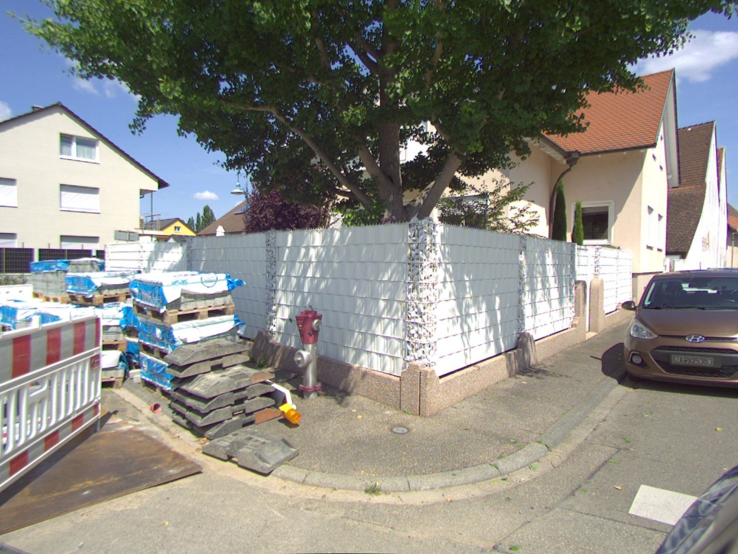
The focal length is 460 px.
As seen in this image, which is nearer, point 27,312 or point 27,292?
point 27,312

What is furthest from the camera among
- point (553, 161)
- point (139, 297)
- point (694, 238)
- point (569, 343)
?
point (694, 238)

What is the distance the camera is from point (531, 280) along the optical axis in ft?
24.0

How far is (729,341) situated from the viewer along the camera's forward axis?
5.76 metres

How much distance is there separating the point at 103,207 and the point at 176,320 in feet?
84.0

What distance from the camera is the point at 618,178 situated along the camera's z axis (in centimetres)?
1543

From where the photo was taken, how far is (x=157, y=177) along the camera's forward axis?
92.3ft

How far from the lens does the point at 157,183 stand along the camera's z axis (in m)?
28.9

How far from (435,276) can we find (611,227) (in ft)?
42.8

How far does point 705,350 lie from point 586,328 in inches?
150

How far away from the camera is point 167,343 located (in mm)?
5016

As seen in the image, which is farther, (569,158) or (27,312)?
(569,158)

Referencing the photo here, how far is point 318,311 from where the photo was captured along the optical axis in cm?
603

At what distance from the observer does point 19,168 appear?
2306 cm

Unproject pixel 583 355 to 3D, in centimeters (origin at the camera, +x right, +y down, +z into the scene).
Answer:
(358, 127, 791)

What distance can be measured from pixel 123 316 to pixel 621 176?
15218 mm

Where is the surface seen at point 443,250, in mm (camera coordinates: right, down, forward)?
(801, -275, 5058)

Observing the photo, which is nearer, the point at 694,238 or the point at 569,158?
the point at 569,158

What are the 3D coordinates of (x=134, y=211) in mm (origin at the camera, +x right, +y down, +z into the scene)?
(-14425, -3875, 27343)

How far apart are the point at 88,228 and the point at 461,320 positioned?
1050 inches

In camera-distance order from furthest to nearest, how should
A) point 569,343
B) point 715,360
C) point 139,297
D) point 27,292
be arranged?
point 27,292, point 569,343, point 715,360, point 139,297

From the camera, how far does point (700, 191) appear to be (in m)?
28.5

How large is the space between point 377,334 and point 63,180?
2637 cm
